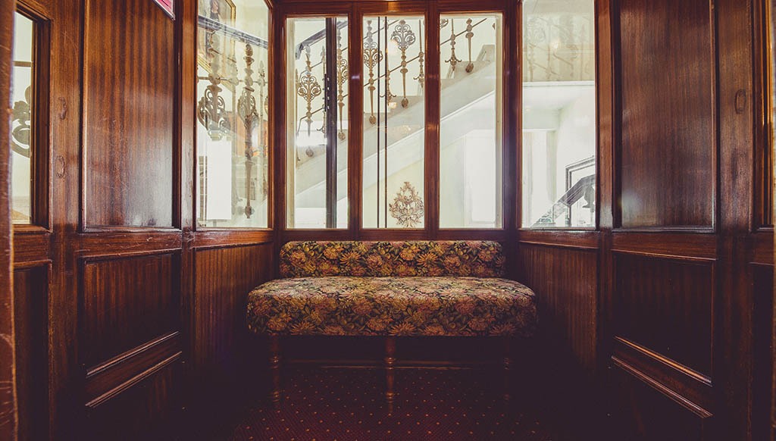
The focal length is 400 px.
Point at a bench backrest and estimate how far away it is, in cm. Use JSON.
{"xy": [392, 259], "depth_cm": 190.4}
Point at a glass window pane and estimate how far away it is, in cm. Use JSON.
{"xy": [470, 121], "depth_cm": 202.5}
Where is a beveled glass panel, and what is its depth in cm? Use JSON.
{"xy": [317, 123], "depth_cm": 204.2}
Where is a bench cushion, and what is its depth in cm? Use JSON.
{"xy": [392, 307], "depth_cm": 152.0}
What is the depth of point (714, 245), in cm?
99.0
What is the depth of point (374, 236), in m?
2.00
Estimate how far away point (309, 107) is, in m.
2.04
